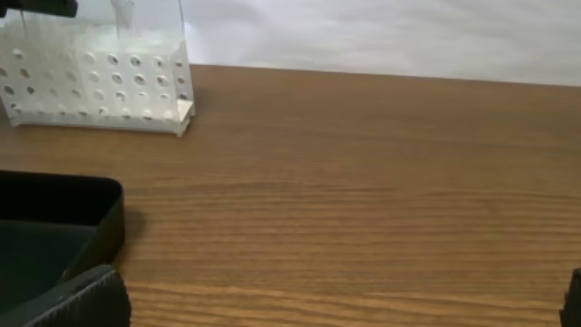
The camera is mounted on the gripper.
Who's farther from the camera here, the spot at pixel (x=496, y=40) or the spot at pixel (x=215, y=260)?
The spot at pixel (x=496, y=40).
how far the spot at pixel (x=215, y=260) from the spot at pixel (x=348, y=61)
0.37 metres.
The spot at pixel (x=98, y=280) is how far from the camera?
0.10 metres.
